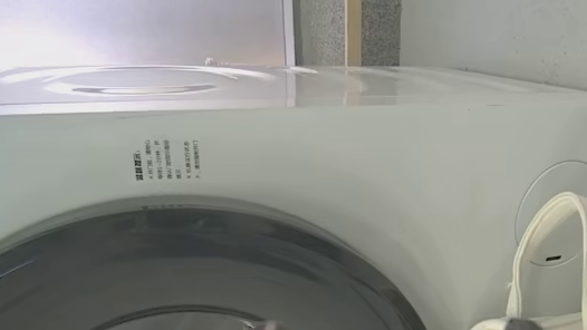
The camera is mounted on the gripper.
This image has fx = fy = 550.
Estimate how far from the lens the spot at pixel (359, 181) is. A rough figure will do. -> about 47 cm
What's the camera's distance to the spot at pixel (73, 124)? A rough figure will do. -> about 42 cm
Tell me how far into the scene the spot at pixel (108, 195) sits, measured from the camera. A rough figure will do. -> about 43 cm
So how far away from us is the spot at pixel (252, 34) in this picture? A rough figure will do. -> about 129 cm
Relative to the camera, is the spot at pixel (313, 20) nearer than the spot at pixel (65, 323)? -> no
How far off is the spot at pixel (280, 243) from whoever took this picture? A rough figure will do. -> about 42 cm
